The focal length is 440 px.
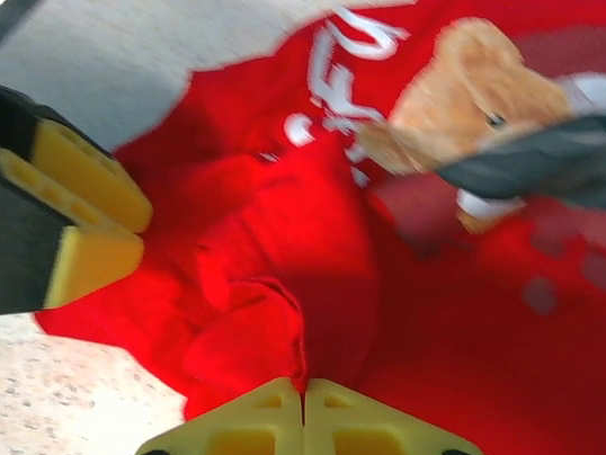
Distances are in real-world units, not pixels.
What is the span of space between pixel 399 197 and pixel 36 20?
0.388 metres

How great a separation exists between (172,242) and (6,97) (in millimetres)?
102

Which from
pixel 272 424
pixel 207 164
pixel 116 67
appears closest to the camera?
pixel 272 424

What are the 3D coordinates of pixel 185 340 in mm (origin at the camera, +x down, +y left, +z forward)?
(60, 62, 231)

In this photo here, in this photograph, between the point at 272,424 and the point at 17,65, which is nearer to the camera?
the point at 272,424

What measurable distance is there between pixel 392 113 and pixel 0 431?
1.033 ft

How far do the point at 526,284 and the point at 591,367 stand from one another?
0.043m

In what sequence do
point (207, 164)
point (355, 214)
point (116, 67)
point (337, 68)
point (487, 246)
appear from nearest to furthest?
point (355, 214) < point (487, 246) < point (207, 164) < point (337, 68) < point (116, 67)

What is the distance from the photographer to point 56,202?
156 mm

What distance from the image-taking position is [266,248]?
0.181m

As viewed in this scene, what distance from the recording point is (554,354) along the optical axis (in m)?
0.190

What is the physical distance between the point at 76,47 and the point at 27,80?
0.050 m

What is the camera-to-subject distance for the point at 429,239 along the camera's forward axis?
20.2cm

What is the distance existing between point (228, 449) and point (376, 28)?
285mm

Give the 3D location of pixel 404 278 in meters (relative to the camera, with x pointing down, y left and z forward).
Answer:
(0.023, -0.046, 0.201)

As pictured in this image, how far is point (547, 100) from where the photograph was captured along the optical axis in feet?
0.846

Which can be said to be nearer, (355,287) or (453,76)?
(355,287)

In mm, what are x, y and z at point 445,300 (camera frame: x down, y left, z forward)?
(33, -65, 201)

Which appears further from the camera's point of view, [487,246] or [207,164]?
[207,164]

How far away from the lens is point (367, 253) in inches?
6.72

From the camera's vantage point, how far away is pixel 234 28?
34.8cm

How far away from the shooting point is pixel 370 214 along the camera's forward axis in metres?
0.202

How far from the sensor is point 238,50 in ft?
1.115
